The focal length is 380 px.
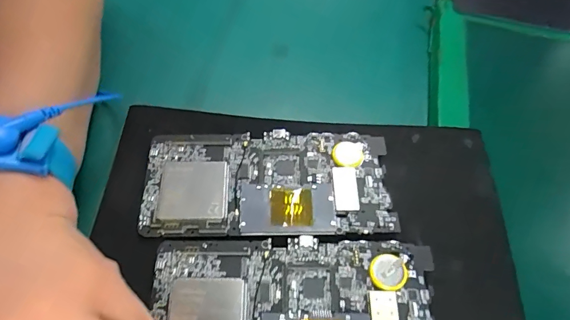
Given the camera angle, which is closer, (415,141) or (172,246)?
(172,246)

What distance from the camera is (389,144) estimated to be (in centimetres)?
26.0

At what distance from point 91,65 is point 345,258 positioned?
0.228 meters

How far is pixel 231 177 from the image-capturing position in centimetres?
24.1

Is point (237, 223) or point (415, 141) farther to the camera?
point (415, 141)

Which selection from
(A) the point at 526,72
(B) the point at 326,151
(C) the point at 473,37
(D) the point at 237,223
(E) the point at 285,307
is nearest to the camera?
(E) the point at 285,307

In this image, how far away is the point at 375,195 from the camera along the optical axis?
0.786ft

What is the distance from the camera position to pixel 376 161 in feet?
0.827

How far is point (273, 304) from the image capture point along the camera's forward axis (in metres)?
0.202

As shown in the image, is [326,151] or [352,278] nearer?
[352,278]

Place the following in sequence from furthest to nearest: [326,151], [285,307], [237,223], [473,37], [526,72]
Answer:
[526,72]
[473,37]
[326,151]
[237,223]
[285,307]

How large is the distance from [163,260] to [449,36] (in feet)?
1.103

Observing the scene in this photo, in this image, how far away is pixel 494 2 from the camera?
0.409 m

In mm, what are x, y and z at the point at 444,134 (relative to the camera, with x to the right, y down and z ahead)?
(110, -17, 271)

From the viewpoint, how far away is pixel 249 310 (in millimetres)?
201

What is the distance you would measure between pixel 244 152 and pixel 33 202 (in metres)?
0.123

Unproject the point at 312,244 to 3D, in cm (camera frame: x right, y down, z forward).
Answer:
(1.6, 4.9, 21.9)

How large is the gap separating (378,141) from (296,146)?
2.18 inches

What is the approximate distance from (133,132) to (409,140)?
192 mm

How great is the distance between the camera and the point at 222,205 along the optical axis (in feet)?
0.753

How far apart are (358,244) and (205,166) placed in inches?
4.21

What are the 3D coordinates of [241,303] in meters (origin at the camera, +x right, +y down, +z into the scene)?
(-0.024, 0.079, 0.202)

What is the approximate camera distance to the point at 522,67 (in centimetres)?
41.2
